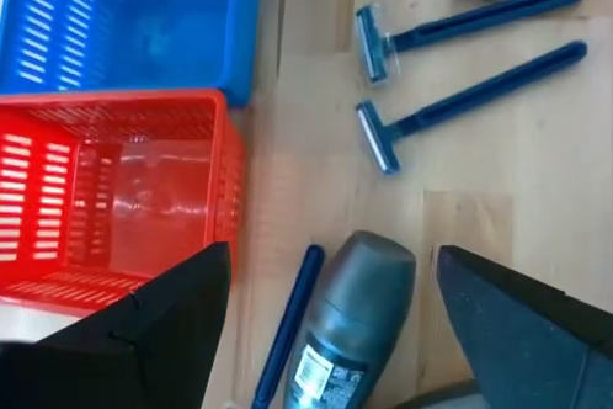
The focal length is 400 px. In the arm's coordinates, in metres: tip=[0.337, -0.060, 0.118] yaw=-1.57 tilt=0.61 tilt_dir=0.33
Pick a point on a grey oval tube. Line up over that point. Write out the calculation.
Grey oval tube: pixel (352, 311)
Where the gripper would land: (357, 268)
Error right in the image ≈ -0.003 m
Error up in the image ≈ -0.018 m
Image right, in the arm's axes = (cos(yaw), sin(yaw)) = (cos(-1.57), sin(-1.57)) = (0.001, -1.000)
Image up, in the arm's axes = (-sin(yaw), cos(yaw)) = (1.000, 0.001)
Move = error right * image right + error up * image up = -0.003 * (0.001, -1.000) + (-0.018) * (1.000, 0.001) = (-0.018, 0.003) m
Goal = tip + move = (0.337, -0.060) + (-0.018, 0.003) = (0.319, -0.057) m
Length of the move = sqrt((-0.018)^2 + 0.003^2) = 0.018 m
Already lined up (within 0.02 m)? 0.018 < 0.02, so yes
